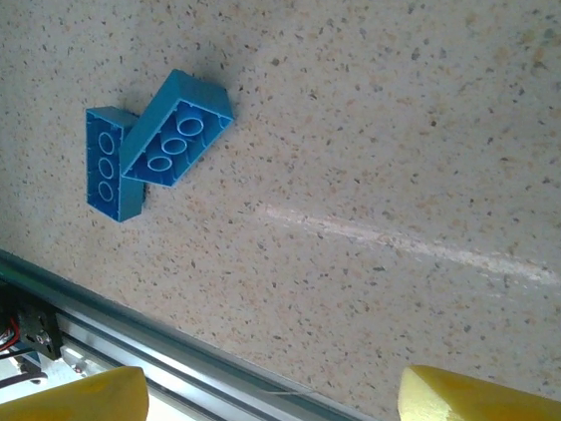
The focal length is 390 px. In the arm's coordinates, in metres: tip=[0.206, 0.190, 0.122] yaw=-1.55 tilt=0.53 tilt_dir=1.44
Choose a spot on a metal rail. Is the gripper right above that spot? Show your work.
Metal rail: at (195, 367)
Spot straight below the gripper: (391, 234)
Offset right in the picture ≈ -0.138 m
Offset up in the picture ≈ -0.138 m
Picture right, in the arm's axes = (cos(yaw), sin(yaw)) = (cos(-1.55), sin(-1.55)) = (0.021, -1.000)
Picture up, in the arm's axes = (-sin(yaw), cos(yaw)) = (1.000, 0.021)
Move = offset right × picture right + offset up × picture up = -0.138 × (0.021, -1.000) + (-0.138) × (1.000, 0.021) = (-0.141, 0.135) m
Goal = tip + move = (0.206, 0.190) + (-0.141, 0.135) = (0.065, 0.325) m
Distance to move = √((-0.141)² + 0.135²) = 0.195 m
Lined up (within 0.02 m)? 0.195 ≥ 0.02, so no
